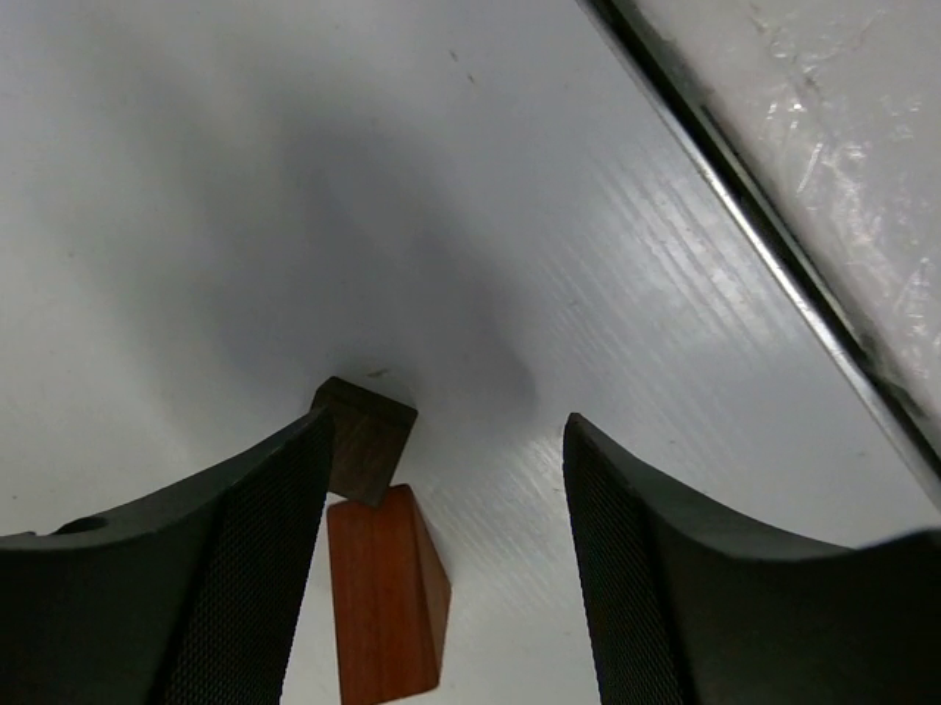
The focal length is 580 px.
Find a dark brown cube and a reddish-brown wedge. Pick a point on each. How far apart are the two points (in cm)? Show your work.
Dark brown cube: pixel (363, 438), depth ≈ 16.8 cm
Reddish-brown wedge: pixel (385, 595), depth ≈ 17.1 cm
Difference across the image ≈ 4.8 cm
Depth difference = 17.1 − 16.8 = 0.3 cm
Total distance = √(difference across the image² + depth difference²) = √(4.8² + 0.3²) = 4.8 cm
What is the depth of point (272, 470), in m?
0.107
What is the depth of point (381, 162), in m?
0.162
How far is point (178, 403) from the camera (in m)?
0.184
